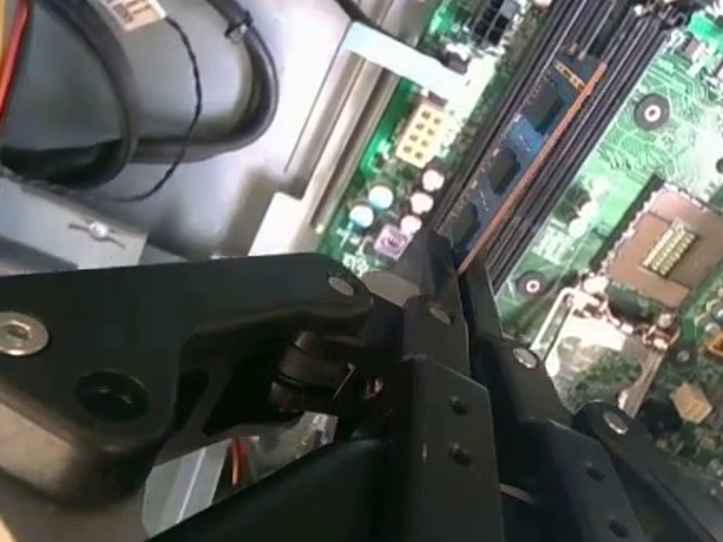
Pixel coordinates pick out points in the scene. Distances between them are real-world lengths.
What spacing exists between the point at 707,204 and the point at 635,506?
16.7 centimetres

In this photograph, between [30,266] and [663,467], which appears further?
[30,266]

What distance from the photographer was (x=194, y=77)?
234 mm

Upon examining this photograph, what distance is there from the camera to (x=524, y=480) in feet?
0.298

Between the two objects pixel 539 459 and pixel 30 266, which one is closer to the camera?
pixel 539 459

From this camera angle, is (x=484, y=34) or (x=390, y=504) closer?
(x=390, y=504)

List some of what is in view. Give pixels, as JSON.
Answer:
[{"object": "ram", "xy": [529, 146]}]

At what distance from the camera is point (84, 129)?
24.2 cm

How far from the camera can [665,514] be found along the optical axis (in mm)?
94

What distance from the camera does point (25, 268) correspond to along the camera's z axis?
0.209 meters

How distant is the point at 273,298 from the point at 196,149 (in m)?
0.150

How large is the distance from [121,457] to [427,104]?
16.5cm

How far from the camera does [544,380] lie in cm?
11.7

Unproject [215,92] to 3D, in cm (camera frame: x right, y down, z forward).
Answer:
(-5.0, -6.2, 23.7)

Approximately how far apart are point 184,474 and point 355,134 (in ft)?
0.434

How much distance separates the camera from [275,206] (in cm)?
24.4

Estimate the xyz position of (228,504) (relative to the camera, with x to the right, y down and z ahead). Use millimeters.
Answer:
(-14, 25, 72)

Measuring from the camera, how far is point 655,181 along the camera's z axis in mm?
227
